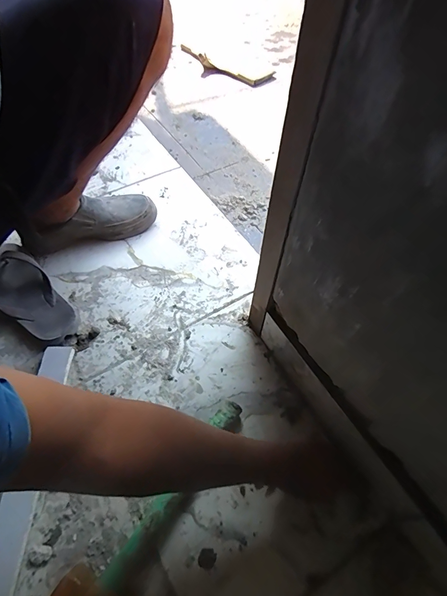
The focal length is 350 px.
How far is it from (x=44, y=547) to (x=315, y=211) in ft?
1.721

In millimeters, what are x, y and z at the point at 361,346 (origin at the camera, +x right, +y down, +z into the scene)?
(142, 49, 360)

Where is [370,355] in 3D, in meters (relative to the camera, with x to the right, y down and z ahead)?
(0.148, 0.058, 0.353)

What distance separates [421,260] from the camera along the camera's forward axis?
26.2 cm

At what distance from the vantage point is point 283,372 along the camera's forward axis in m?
0.580

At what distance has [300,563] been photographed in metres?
0.451

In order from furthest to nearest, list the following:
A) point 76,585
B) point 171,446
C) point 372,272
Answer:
point 76,585 → point 171,446 → point 372,272

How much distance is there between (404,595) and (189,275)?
56.3 cm

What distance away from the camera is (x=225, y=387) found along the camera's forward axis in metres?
0.567

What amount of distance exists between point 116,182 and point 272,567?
80.3 cm

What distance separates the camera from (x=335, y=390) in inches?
17.94

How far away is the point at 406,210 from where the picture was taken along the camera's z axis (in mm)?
251

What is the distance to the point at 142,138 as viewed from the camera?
0.945 m

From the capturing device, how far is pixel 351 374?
1.321 ft

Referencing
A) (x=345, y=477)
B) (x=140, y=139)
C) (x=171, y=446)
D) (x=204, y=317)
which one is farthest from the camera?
(x=140, y=139)

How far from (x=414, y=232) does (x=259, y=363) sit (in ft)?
1.258

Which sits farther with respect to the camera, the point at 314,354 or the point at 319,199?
the point at 314,354

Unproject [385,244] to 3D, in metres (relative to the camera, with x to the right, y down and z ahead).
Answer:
(0.130, -0.043, 0.281)

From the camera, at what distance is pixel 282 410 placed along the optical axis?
1.807 ft

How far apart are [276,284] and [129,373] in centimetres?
28.7

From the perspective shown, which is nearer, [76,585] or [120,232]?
[76,585]

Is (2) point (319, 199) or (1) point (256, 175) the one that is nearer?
(2) point (319, 199)

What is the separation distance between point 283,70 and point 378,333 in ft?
4.436
